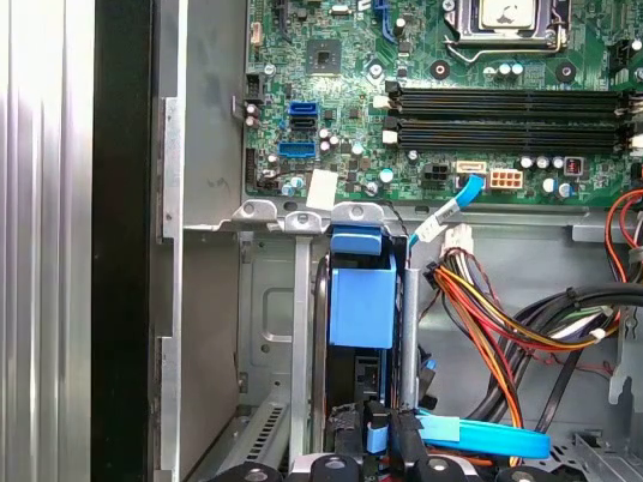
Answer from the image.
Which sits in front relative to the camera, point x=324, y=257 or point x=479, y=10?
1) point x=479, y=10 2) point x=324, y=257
2) point x=324, y=257

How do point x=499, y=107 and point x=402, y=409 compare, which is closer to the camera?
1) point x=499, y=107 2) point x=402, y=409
2) point x=402, y=409

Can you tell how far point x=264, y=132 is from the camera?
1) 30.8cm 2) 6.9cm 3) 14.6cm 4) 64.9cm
1) 30.8cm

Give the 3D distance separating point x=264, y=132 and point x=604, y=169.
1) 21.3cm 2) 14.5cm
1) 21.3cm

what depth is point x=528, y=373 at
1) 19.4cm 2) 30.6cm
2) 30.6cm

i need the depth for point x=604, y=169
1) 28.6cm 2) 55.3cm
1) 28.6cm

